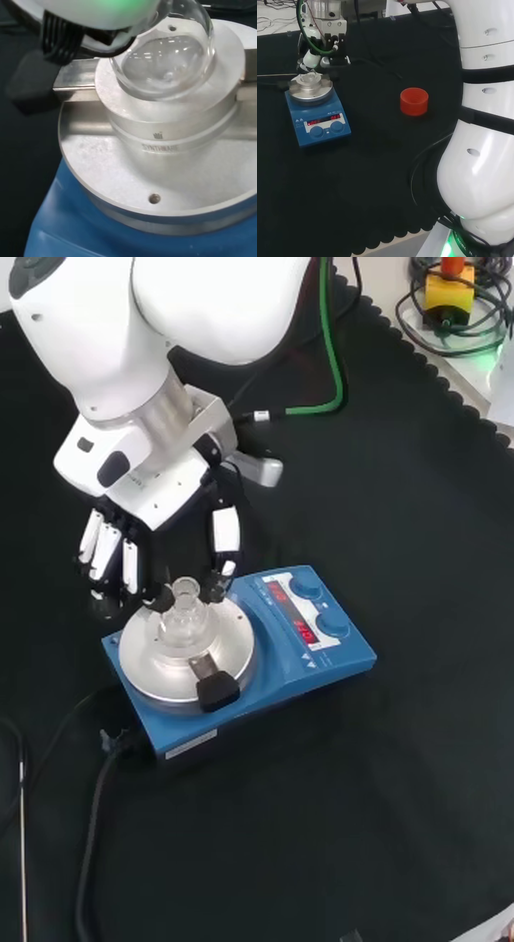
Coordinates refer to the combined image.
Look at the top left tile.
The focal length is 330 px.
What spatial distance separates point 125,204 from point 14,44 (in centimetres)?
36.4

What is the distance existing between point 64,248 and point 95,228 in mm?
22

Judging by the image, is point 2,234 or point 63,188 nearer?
point 63,188

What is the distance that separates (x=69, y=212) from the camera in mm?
216

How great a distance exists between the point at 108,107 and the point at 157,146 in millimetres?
34

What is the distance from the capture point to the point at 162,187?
167mm

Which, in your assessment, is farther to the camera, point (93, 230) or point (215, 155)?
point (93, 230)

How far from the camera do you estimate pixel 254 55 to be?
0.564ft

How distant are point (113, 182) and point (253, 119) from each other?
0.266 ft

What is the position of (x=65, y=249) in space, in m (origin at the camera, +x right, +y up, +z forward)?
(-0.039, -0.074, 0.199)

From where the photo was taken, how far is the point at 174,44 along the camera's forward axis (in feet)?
0.540

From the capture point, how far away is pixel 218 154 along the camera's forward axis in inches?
6.72

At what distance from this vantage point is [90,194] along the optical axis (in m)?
0.182

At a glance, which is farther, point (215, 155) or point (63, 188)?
point (63, 188)

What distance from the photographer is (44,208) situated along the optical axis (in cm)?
22.5

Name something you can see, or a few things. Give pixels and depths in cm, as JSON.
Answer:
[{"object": "bulb", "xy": [165, 54], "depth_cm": 16.6}, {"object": "wide metal plate", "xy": [101, 182], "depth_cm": 17.8}]

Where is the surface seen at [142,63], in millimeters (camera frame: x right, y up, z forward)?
(7, 34, 170)

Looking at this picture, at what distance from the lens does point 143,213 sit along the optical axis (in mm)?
161
